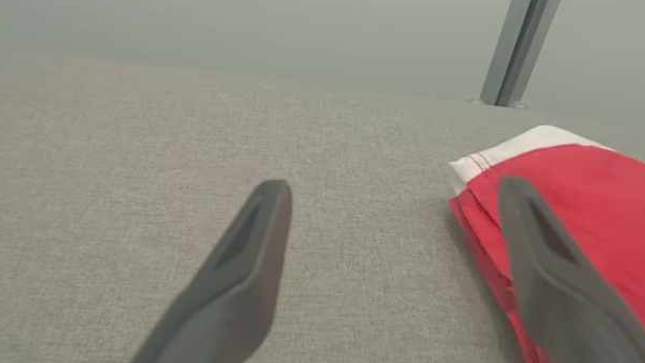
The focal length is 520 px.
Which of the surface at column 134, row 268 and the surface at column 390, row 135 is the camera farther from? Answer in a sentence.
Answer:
Given the surface at column 134, row 268 and the surface at column 390, row 135, the farther one from the lens is the surface at column 390, row 135.
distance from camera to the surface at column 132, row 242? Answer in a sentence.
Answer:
The distance between the lens and the surface at column 132, row 242 is 26.0 centimetres.
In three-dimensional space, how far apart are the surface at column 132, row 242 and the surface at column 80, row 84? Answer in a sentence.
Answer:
Going straight from the surface at column 132, row 242 to the surface at column 80, row 84 covers 17.5 centimetres.
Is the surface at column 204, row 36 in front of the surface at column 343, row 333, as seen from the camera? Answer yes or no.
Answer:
no
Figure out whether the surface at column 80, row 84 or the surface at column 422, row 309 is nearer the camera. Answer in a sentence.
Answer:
In this photo, of the surface at column 422, row 309 and the surface at column 80, row 84, the one closer to the camera is the surface at column 422, row 309.
